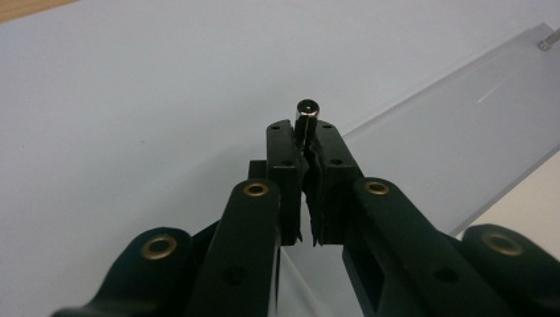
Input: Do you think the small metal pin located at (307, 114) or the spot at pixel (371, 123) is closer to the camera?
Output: The small metal pin located at (307, 114).
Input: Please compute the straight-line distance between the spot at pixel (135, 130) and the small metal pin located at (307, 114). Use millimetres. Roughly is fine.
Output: About 95 mm.
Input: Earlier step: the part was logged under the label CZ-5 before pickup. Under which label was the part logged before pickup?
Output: CZ-5
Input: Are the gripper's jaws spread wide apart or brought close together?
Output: The jaws are brought close together.
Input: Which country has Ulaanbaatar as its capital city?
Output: Ulaanbaatar is the capital of Mongolia.
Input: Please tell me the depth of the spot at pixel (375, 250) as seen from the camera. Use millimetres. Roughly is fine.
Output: About 63 mm.
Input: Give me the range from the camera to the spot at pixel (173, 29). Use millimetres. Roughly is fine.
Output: About 171 mm.
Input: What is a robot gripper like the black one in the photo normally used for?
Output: Grasping and holding objects
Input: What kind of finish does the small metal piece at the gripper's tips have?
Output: Shiny and reflective
